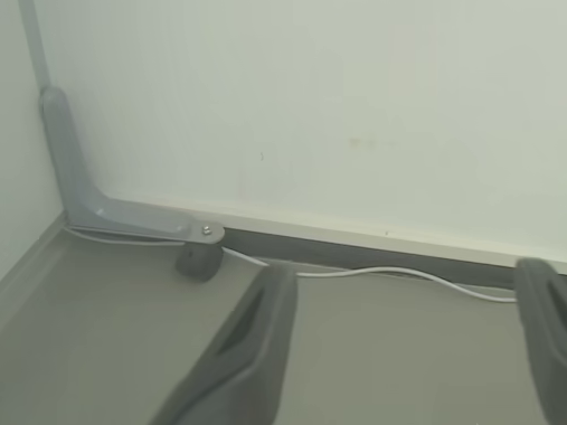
- Camera-to-point at x=437, y=201 range?
(a) 2084 mm
(b) 1253 mm
(c) 753 mm
- (c) 753 mm
- Pick the farther one: the point at x=426, y=131 or the point at x=94, y=171.
(a) the point at x=94, y=171
(b) the point at x=426, y=131
- (a) the point at x=94, y=171
- Would the point at x=441, y=132 be farther from the viewpoint than the point at x=370, y=246?
(a) No
(b) Yes
- (a) No
- What distance is the point at x=57, y=167 from the camera at?
(a) 336 mm
(b) 785 mm
(c) 1201 mm
(d) 514 mm
- (b) 785 mm
